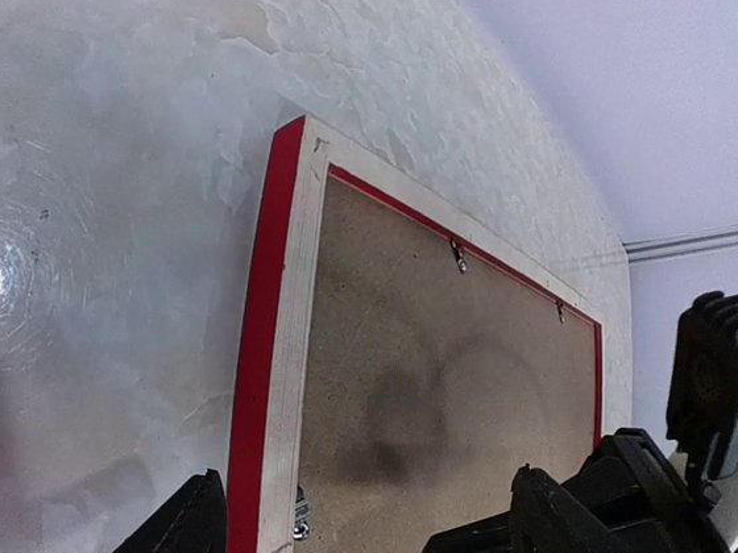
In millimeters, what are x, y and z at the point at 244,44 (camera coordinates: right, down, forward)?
(-53, -99, 176)

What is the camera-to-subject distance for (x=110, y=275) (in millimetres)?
127

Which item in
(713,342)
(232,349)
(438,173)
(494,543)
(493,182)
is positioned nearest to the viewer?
(713,342)

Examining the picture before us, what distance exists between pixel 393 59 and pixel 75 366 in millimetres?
236

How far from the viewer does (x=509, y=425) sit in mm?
289

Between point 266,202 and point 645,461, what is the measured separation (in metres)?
0.178

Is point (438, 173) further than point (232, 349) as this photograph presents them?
Yes

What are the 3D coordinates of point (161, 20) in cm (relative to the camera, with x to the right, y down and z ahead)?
(-7.9, -9.7, 14.6)

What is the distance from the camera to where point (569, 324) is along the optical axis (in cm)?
40.4

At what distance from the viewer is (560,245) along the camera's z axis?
17.47 inches

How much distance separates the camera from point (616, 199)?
2.179 feet

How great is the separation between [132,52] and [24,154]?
5.6 cm

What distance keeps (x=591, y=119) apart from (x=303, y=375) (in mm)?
509

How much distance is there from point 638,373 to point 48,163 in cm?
87.5

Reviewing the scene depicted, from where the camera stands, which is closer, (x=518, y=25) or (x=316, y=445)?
(x=316, y=445)

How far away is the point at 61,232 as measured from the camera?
116 millimetres

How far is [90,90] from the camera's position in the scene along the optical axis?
4.92 inches

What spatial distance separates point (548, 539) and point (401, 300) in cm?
15.2

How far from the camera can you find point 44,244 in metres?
0.112

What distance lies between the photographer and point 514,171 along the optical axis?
373mm

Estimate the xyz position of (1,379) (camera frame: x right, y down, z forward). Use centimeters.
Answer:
(-10.0, 2.9, 9.7)

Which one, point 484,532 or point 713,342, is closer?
point 713,342

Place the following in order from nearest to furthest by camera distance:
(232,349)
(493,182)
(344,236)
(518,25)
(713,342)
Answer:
(713,342) → (232,349) → (344,236) → (493,182) → (518,25)
